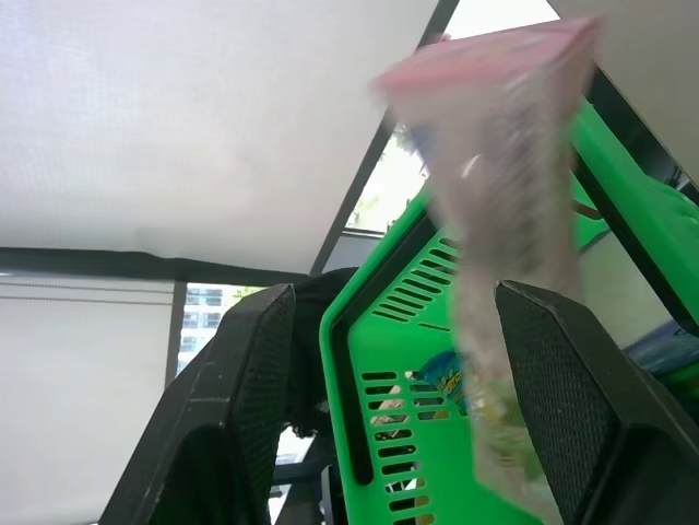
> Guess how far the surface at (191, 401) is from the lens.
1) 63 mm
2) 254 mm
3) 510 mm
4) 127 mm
1)
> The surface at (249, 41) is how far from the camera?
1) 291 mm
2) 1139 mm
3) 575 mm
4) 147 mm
3)
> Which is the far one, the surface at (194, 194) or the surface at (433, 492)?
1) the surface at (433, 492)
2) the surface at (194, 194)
2)
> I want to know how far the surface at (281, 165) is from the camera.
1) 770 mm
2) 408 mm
1)
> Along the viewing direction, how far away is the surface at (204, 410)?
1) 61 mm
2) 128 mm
1)
